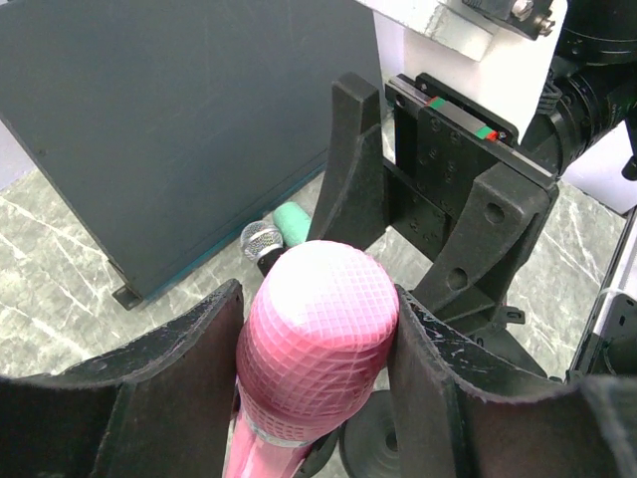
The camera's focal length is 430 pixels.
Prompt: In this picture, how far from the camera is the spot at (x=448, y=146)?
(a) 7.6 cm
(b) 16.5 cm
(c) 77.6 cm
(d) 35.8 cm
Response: b

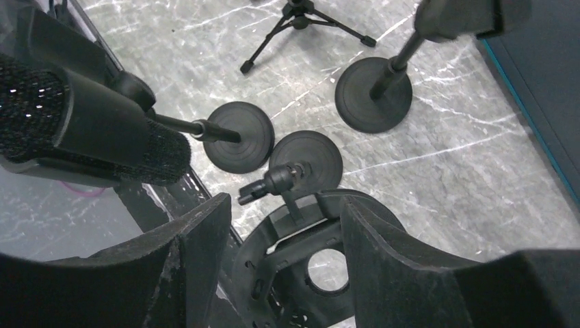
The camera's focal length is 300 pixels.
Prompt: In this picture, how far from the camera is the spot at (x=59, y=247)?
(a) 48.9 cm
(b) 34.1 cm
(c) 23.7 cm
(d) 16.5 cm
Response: a

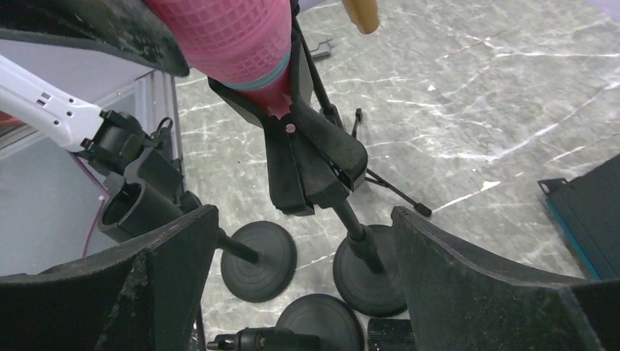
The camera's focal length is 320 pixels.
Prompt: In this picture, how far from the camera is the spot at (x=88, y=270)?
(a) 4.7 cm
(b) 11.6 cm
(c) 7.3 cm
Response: c

